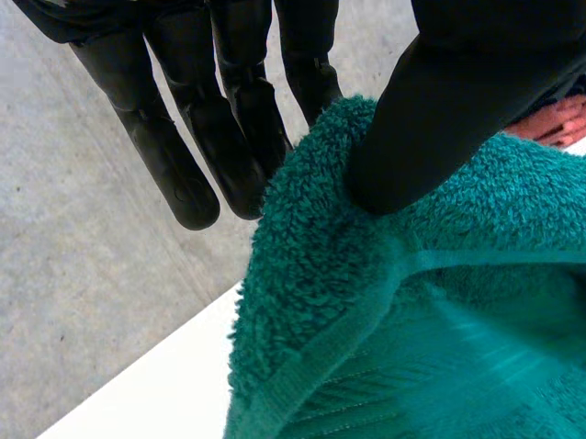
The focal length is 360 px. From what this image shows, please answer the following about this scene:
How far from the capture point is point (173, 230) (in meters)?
0.630

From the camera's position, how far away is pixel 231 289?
669 mm

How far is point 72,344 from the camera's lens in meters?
0.545

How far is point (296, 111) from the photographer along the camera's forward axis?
0.767 meters

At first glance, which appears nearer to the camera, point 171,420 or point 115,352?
point 171,420

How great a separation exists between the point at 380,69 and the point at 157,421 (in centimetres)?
86.6

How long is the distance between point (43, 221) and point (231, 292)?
316 millimetres

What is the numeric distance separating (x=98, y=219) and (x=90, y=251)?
50 millimetres

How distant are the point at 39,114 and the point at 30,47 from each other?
0.322ft

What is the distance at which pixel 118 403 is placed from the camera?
0.500 meters

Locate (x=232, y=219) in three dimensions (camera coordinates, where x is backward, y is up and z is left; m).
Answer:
(-0.686, -0.001, 0.114)

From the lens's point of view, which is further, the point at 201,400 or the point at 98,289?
the point at 98,289

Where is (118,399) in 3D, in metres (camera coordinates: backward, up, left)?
(-0.511, -0.258, 0.249)

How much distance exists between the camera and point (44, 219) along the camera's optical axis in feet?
1.746

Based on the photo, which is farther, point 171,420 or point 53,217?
point 53,217

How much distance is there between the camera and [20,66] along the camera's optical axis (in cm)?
52.4

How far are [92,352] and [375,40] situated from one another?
2.942ft

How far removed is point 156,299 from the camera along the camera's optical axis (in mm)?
611

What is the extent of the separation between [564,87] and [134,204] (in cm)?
64.4

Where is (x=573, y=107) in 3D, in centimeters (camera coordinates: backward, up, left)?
(-48.1, 15.0, -37.8)

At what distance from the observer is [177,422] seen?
405mm
